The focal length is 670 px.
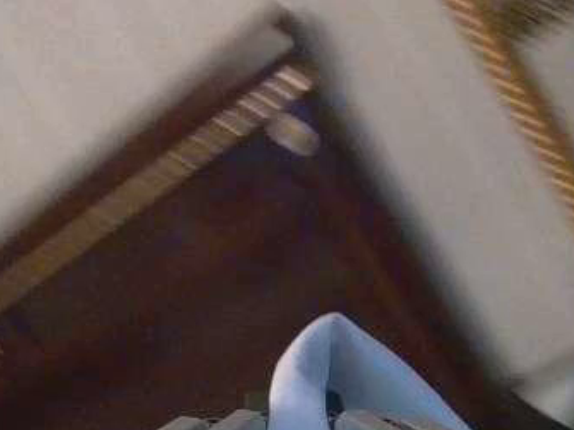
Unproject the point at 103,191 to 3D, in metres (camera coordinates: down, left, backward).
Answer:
(-0.035, 0.271, -0.983)

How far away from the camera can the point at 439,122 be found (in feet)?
2.692

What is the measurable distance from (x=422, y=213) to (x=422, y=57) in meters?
0.190

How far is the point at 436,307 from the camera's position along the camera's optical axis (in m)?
0.843

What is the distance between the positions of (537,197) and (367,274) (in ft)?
0.723

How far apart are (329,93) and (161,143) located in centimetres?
24.3

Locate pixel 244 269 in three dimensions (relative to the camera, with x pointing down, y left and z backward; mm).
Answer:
(76, 60, -923)

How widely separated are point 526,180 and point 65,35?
0.669 m

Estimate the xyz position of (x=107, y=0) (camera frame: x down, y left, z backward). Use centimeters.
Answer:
(-29.9, 25.2, -94.0)

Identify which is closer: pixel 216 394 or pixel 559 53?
pixel 559 53

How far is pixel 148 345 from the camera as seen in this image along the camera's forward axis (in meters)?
1.028

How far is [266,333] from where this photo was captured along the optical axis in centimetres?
93.6

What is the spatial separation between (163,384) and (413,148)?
53.3 cm

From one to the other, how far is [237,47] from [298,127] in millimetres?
129

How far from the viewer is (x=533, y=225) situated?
0.809 m

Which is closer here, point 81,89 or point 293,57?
point 293,57

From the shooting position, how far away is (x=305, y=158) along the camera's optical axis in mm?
851

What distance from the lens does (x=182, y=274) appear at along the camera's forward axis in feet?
3.174

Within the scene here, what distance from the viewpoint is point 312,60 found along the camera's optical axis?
0.850 m

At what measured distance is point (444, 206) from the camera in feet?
2.763
